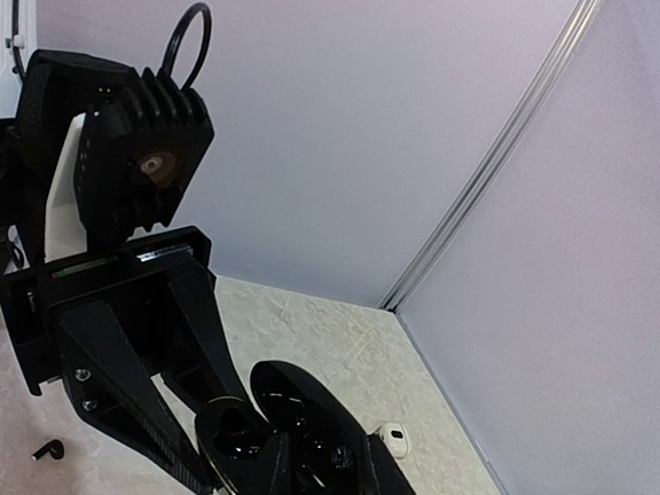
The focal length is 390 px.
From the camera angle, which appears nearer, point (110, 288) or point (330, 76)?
point (110, 288)

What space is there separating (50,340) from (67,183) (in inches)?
2.43

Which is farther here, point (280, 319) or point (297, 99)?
point (280, 319)

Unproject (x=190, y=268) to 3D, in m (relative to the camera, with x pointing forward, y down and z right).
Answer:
(0.155, 0.009, -0.058)

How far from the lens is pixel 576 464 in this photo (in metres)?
0.446

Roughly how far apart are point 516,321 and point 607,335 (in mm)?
173

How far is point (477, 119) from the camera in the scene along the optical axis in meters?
0.688

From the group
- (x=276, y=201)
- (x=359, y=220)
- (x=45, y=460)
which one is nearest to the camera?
(x=45, y=460)

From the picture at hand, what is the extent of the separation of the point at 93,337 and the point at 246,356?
41.0 centimetres

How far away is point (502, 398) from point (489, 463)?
11.8 centimetres

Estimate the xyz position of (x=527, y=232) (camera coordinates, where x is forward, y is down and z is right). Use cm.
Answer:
(64.8, -2.8, 35.9)

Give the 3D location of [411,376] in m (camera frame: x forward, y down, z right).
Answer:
(0.666, 0.231, 0.148)

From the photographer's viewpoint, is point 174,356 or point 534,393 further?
point 534,393

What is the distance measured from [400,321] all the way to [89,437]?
0.670 metres

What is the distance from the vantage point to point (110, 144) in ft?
0.285

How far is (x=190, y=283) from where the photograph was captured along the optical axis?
0.150 m

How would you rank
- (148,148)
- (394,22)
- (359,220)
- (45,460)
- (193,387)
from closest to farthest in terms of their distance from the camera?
1. (148,148)
2. (193,387)
3. (45,460)
4. (394,22)
5. (359,220)

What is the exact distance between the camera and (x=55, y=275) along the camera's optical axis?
12.5 cm

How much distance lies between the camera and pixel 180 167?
4.35 inches

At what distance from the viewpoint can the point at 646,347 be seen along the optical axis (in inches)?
16.47

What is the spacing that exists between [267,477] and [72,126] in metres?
0.111

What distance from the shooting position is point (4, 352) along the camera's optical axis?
29.6 cm

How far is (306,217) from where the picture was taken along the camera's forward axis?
27.10 inches
